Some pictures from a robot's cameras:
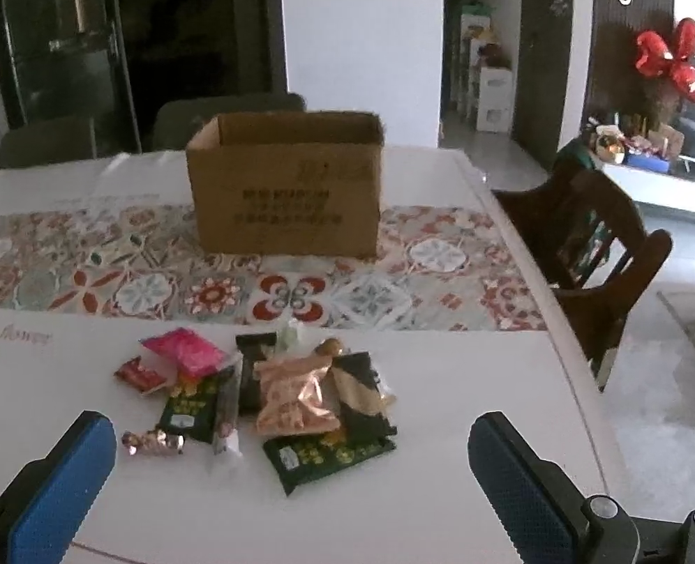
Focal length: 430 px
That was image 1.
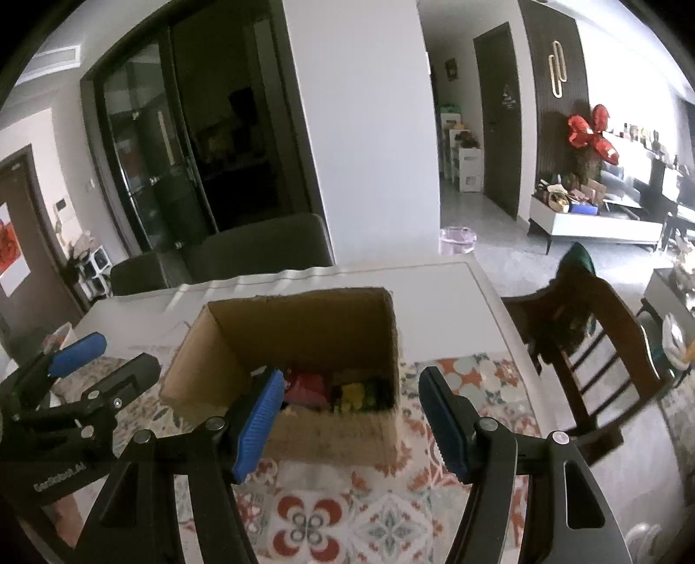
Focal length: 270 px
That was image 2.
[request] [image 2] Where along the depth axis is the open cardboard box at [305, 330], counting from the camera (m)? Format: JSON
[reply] {"value_m": 0.322}
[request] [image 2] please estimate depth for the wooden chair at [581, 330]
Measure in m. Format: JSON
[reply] {"value_m": 0.407}
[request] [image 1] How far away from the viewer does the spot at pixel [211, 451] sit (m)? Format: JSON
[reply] {"value_m": 0.314}
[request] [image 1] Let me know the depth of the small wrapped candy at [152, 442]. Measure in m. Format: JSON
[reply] {"value_m": 0.299}
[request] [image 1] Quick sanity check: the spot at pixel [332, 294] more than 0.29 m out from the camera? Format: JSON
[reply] {"value": true}
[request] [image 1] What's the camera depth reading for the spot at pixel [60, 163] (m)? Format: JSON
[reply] {"value_m": 0.912}
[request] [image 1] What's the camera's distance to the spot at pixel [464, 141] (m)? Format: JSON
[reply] {"value_m": 3.338}
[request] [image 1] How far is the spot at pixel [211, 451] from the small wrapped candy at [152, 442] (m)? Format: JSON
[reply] {"value_m": 0.048}
